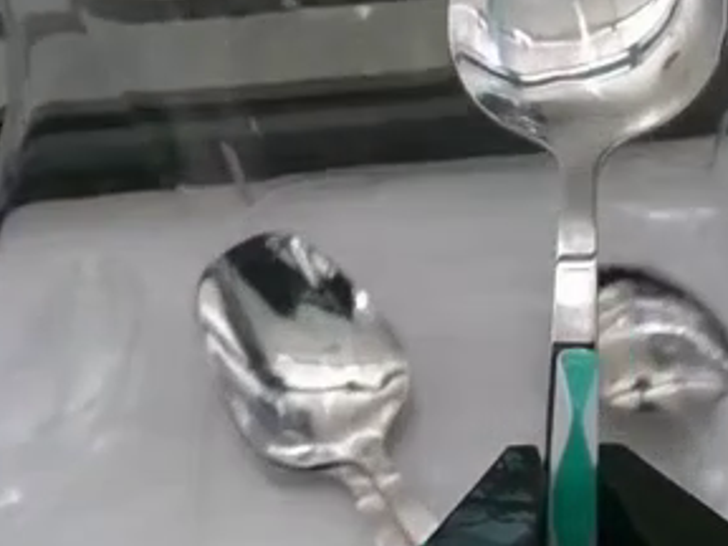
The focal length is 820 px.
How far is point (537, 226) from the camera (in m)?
0.227
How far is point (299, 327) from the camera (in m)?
0.188
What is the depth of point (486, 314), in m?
0.213
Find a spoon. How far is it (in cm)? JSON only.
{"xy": [302, 347], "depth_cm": 18.6}
